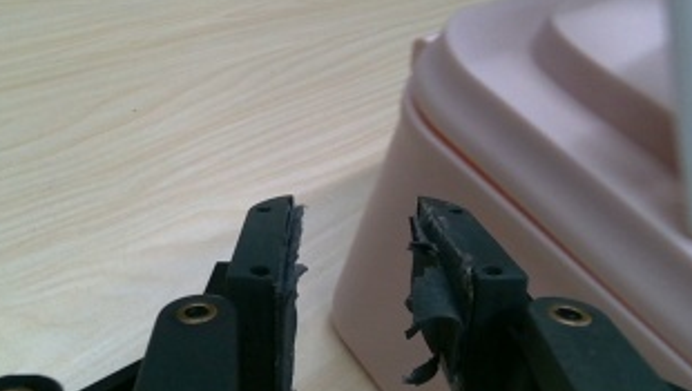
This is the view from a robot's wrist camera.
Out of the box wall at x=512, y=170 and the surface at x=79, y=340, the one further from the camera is the surface at x=79, y=340.
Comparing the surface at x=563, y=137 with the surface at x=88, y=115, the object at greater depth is the surface at x=88, y=115.
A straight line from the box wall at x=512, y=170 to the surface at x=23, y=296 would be 20 cm long.
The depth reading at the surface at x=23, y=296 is 20 cm.
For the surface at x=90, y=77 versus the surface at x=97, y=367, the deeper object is the surface at x=90, y=77.
